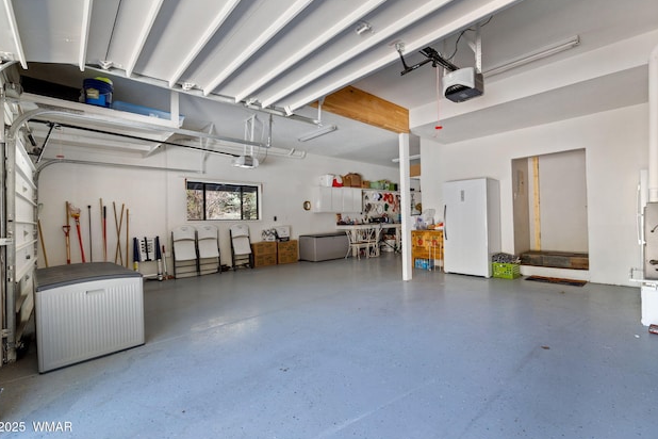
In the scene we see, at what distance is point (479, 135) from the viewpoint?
20.9ft

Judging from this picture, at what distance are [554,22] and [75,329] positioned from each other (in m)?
5.50

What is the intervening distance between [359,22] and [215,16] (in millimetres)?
1122

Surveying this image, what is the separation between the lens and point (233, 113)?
17.1ft

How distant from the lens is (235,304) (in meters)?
4.35

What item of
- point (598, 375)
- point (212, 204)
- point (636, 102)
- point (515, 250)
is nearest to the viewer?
point (598, 375)

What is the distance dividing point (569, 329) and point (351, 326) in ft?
7.33

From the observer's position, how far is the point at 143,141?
521cm

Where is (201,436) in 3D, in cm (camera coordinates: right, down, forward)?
(-72, 122, 170)

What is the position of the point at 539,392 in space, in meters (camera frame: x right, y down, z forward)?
(1.41, 1.16, 2.05)

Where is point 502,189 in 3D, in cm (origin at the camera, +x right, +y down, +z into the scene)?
(351, -61, 619)

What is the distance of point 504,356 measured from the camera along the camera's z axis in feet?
8.46

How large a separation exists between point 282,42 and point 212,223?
551 cm

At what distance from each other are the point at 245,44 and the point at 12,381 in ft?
10.8

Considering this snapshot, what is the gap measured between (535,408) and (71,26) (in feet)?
13.5

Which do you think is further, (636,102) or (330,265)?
(330,265)

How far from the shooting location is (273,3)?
2.20m

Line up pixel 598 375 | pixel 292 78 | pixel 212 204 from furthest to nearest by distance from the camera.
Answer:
1. pixel 212 204
2. pixel 292 78
3. pixel 598 375

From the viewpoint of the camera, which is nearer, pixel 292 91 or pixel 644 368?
pixel 644 368

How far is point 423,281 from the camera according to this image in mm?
5605

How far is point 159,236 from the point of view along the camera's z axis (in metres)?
6.51

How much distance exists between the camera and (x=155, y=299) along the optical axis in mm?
4711

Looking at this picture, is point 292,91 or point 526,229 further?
point 526,229
